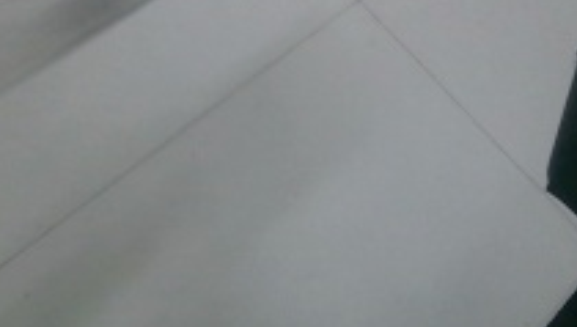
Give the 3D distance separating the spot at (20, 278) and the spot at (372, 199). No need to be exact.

approximately 98 millimetres

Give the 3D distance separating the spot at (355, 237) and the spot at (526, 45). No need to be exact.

approximately 94 millimetres

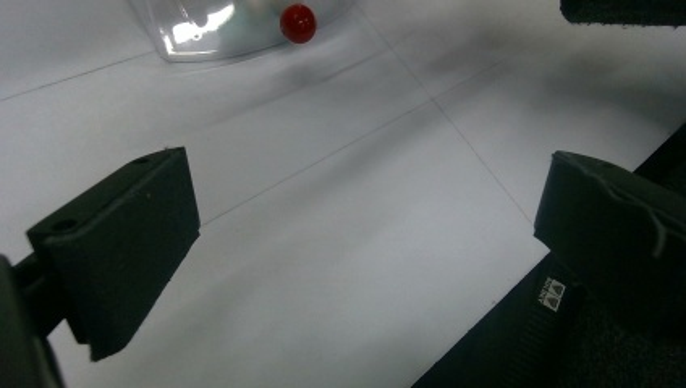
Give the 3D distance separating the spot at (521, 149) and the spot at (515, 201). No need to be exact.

approximately 36 millimetres

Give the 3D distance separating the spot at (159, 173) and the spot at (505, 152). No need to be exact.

approximately 194 millimetres

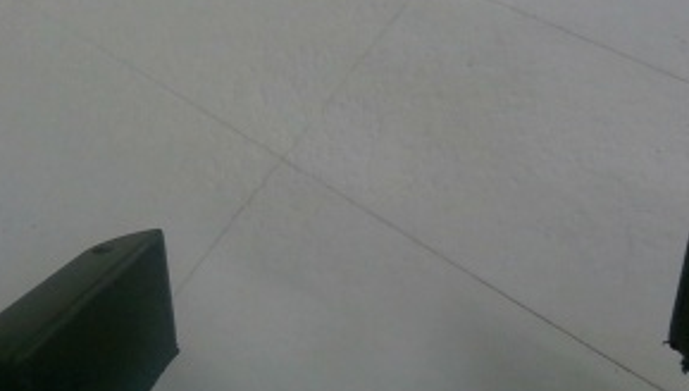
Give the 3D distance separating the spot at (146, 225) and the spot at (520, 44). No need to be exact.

approximately 144 millimetres

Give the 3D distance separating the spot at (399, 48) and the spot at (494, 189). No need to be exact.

approximately 64 millimetres

